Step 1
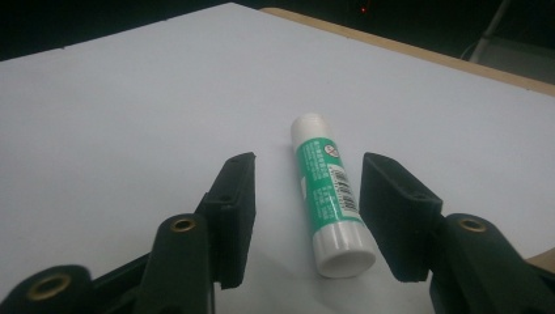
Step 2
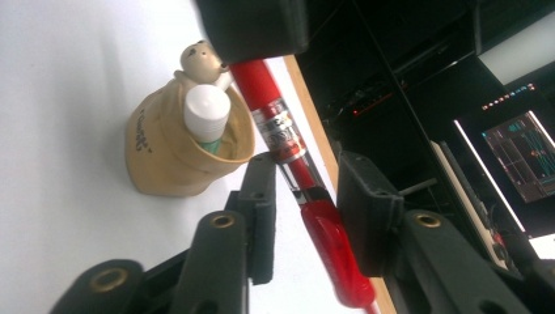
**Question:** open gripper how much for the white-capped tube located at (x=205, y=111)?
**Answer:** about 2.6 centimeters

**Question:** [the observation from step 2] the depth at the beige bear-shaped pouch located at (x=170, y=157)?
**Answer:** about 18.5 centimeters

